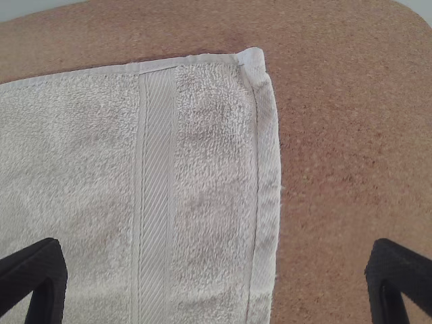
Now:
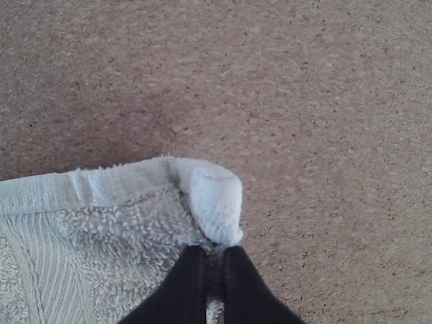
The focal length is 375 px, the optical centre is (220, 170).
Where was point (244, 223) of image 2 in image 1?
[275, 87]
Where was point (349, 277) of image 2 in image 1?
[330, 124]
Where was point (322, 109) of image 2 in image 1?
[311, 44]
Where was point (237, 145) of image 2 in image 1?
[273, 54]
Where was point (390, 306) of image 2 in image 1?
[360, 152]
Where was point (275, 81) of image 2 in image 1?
[290, 31]
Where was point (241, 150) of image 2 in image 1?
[274, 56]
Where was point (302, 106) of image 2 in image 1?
[301, 42]
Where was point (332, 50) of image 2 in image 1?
[316, 22]
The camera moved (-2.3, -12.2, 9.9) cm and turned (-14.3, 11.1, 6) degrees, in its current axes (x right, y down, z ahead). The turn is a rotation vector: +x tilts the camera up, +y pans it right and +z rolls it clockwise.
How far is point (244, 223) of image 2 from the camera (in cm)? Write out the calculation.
Same point in image 1: (275, 87)
Lens distortion: small
Corrected for the turn = (275, 87) rotated by (14.3, -11.1, -6) degrees = (188, -20)
Disparity in y = -20 - 223 = -243 px
Pixels from centre = -20 - 170 = -190 px
Depth = (focal length × move down - pixels from centre × move ahead) / disparity = (375 × (-12.2) - (-190) × 9.9) / (-243) = (-4575 - (-1881)) / (-243) = -2694 / (-243) = 11.1 cm
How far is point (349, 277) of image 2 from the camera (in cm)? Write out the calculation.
Same point in image 1: (330, 124)
Lens distortion: too large to triangulate
Depth by eye ≈ 11.2 cm
